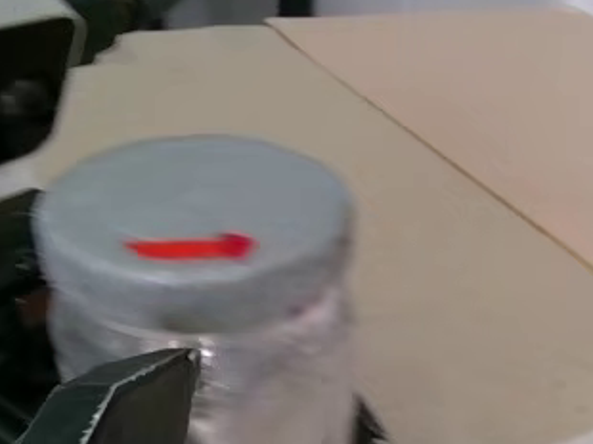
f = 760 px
<question>Which image half, left or right, should the arm drop a lid in so it is on the other side from the grey lid?</question>
<answer>Right.</answer>
<question>If you counted objects on each side of the photo's vertical midline, which side's count, left or right, would include the grey lid?</question>
<answer>Left.</answer>
